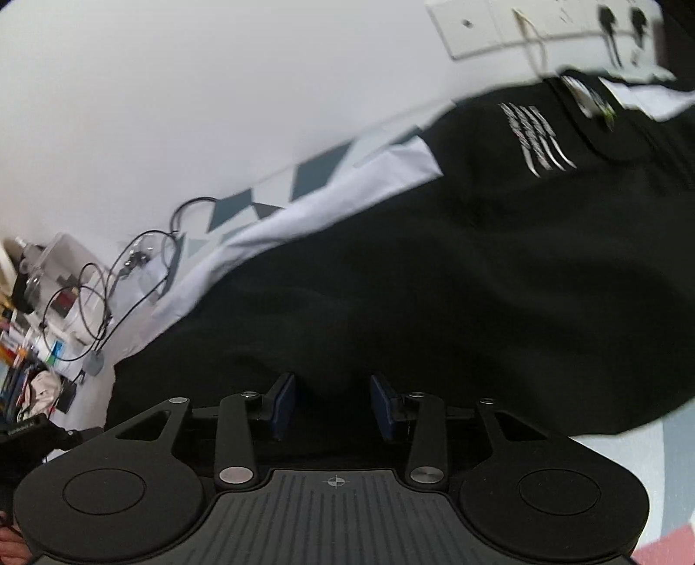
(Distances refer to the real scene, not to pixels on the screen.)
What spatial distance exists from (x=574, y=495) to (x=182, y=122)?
0.651 meters

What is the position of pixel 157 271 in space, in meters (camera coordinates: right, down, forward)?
(-0.359, -0.063, 0.595)

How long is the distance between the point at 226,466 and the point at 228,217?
1.837 feet

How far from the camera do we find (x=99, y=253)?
73.1cm

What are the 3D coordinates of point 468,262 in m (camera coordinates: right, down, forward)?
(0.097, -0.029, 0.223)

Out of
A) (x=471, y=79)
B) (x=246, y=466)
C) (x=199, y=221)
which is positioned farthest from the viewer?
(x=199, y=221)

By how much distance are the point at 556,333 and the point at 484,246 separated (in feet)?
0.298

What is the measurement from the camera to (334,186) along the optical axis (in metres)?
0.292

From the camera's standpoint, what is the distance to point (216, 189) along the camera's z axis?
589 millimetres

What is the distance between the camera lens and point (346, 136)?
503mm

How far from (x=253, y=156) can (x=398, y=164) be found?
0.354m

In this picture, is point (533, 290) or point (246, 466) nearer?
point (246, 466)

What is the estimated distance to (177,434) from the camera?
0.070m

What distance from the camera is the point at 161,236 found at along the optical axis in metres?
0.658

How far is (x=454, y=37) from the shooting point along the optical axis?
1.145 feet

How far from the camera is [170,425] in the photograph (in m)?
0.073

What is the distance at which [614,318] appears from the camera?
14.5 centimetres

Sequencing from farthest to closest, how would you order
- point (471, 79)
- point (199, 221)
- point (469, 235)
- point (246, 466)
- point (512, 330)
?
point (199, 221)
point (471, 79)
point (469, 235)
point (512, 330)
point (246, 466)

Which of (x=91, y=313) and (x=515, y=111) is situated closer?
(x=515, y=111)

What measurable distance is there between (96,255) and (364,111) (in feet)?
2.574

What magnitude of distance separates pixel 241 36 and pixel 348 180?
34.8 cm

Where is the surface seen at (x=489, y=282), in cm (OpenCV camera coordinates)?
(10.6, -1.4, 20.6)
